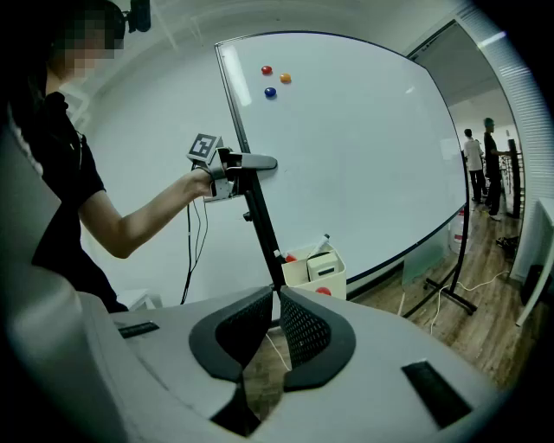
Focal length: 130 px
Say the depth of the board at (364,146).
28.6cm.
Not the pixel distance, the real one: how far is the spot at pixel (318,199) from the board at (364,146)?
20.3cm.
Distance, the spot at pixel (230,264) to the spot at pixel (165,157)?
98.5cm.
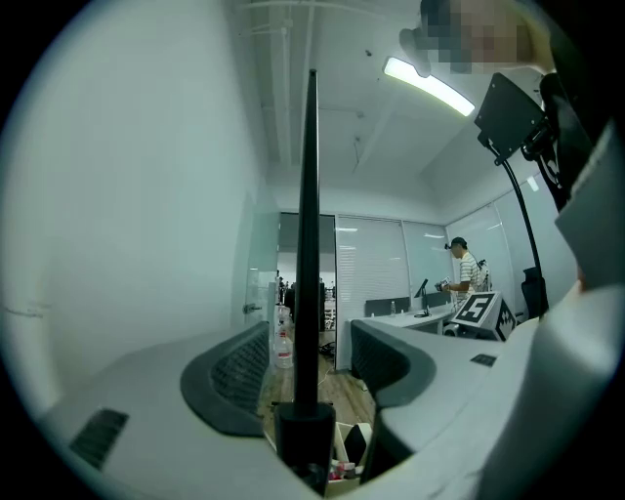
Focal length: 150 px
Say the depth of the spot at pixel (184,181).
55.9cm.
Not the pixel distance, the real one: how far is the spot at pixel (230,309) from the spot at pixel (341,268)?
146.0cm.
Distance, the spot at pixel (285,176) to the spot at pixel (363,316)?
249.1cm.
